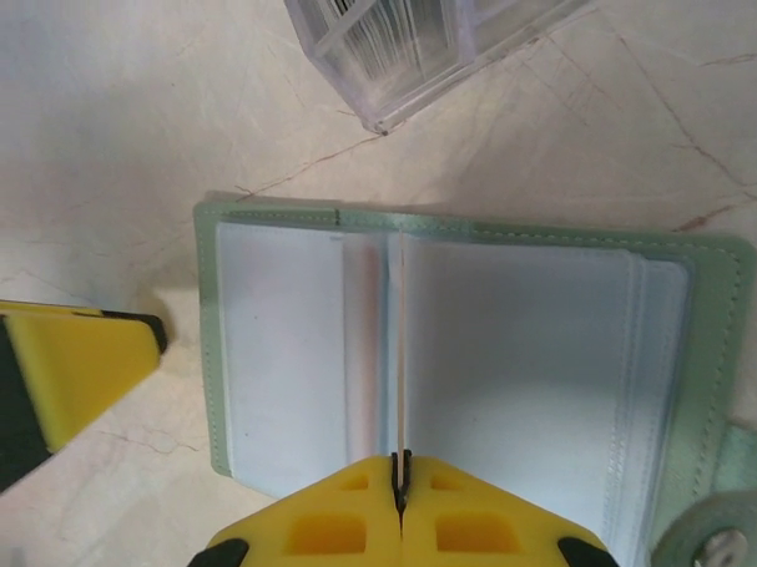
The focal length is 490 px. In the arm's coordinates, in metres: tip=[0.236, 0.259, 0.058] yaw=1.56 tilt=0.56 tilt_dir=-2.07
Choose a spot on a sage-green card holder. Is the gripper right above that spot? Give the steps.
Sage-green card holder: at (569, 355)
Where the gripper would land: (477, 405)
Offset right in the image: about 0.022 m
Offset up in the image: about 0.016 m
Image right, in the arm's axes = (cos(yaw), sin(yaw)) = (cos(1.56), sin(1.56)) = (0.011, 1.000)
Image up, in the arm's axes = (-sin(yaw), cos(yaw)) = (-1.000, 0.011)
Move = offset right * image right + offset up * image up = 0.022 * (0.011, 1.000) + 0.016 * (-1.000, 0.011) = (-0.016, 0.022) m
New position = tip + move = (0.236, 0.259) + (-0.016, 0.022) = (0.220, 0.281) m
Length of the move = sqrt((-0.016)^2 + 0.022^2) = 0.027 m
Lined up (within 0.02 m)? 0.027 >= 0.02, so no
